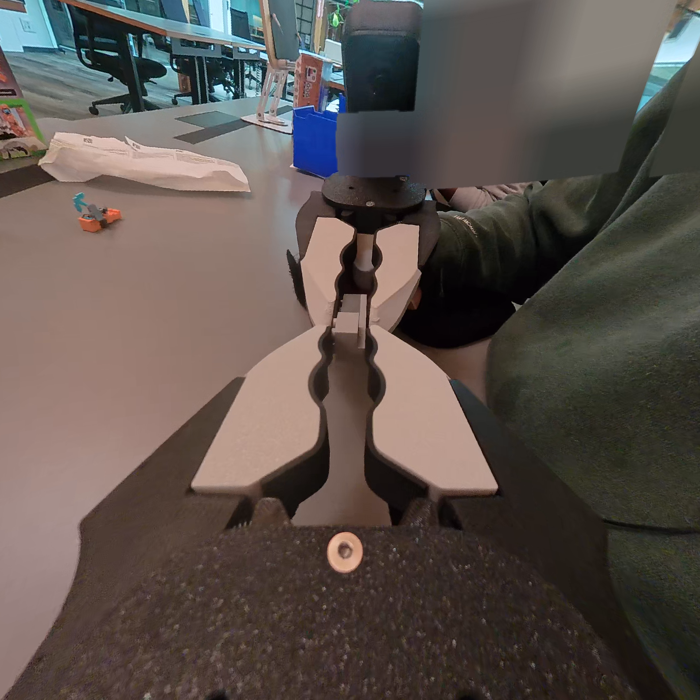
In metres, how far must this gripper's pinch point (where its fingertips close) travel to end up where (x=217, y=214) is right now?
0.37

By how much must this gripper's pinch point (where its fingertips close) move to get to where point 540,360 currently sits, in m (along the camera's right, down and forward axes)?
(0.145, 0.017, 0.078)

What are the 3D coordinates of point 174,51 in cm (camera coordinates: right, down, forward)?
(-137.9, -234.1, 230.2)

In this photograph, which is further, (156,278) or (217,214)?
(217,214)

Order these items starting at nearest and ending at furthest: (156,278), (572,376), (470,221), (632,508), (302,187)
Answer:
1. (632,508)
2. (572,376)
3. (156,278)
4. (470,221)
5. (302,187)

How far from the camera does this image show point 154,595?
0.143 feet

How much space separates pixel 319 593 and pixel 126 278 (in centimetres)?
32.7

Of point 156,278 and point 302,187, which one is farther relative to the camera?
point 302,187

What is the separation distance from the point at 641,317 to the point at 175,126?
943 mm

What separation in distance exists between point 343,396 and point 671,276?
0.694 feet

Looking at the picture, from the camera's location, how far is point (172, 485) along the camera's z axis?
6.2cm

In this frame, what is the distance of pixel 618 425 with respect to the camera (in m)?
0.15

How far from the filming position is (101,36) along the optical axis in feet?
7.86

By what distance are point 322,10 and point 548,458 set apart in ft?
24.37

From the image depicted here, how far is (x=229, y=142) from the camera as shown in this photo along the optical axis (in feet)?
2.30

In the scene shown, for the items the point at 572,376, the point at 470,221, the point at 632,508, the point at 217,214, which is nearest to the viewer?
the point at 632,508

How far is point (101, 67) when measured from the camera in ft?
8.10

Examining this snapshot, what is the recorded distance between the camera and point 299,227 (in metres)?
0.19

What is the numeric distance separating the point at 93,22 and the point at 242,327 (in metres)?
3.77

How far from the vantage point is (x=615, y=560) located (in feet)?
0.43

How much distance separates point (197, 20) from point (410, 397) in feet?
20.71

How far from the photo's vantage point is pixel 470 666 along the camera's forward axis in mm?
38

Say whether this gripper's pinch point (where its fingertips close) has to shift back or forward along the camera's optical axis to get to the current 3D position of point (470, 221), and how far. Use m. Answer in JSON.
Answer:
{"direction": "forward", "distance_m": 0.194}

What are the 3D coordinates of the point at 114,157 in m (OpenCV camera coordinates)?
(-0.303, -0.247, 0.377)

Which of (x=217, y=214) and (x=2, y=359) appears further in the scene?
(x=217, y=214)

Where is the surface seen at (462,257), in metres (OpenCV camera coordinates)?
(0.128, -0.105, 0.333)

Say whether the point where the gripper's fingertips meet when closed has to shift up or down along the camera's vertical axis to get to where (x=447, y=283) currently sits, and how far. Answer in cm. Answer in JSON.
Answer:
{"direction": "up", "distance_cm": 7.0}
